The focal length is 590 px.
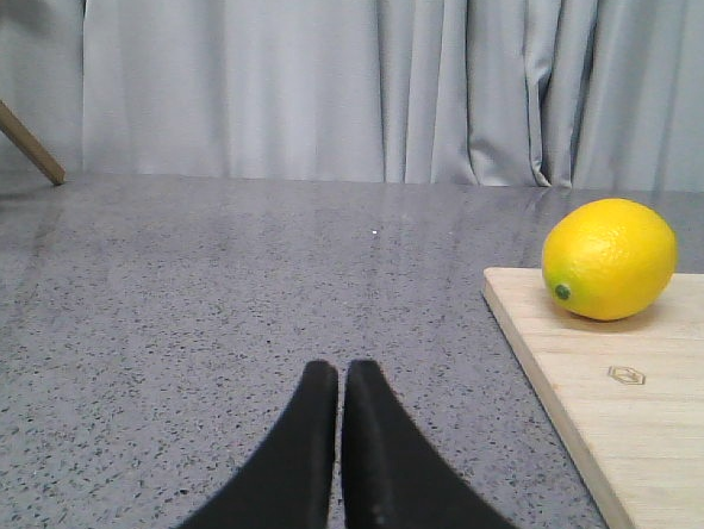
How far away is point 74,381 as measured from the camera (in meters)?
0.305

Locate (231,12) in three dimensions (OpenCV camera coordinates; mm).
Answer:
(-139, -291, 668)

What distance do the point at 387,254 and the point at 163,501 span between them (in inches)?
11.78

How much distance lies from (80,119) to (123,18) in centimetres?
13.3

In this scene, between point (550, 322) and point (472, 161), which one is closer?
point (550, 322)

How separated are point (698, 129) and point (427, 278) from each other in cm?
51.0

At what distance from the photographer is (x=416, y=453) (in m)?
0.080

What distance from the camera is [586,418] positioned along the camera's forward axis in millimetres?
261

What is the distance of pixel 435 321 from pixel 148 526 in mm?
214

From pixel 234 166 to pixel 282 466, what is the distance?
68.8 cm

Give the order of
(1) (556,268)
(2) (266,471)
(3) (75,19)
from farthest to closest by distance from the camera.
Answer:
(3) (75,19)
(1) (556,268)
(2) (266,471)

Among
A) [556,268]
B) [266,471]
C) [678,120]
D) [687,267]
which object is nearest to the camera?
[266,471]

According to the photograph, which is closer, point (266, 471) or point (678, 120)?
point (266, 471)

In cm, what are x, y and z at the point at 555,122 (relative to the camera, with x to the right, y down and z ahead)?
(24.2, -16.9, 69.8)

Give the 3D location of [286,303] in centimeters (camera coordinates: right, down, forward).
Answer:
(-4.5, 2.6, 40.1)

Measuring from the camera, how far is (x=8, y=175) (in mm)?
703

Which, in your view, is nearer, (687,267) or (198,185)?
(687,267)

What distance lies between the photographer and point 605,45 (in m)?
0.670

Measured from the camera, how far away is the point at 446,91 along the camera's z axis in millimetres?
684

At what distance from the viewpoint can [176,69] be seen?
68.3cm

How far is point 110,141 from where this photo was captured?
2.339 ft

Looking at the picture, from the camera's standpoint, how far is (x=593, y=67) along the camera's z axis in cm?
68.4

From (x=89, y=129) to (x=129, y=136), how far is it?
47 mm
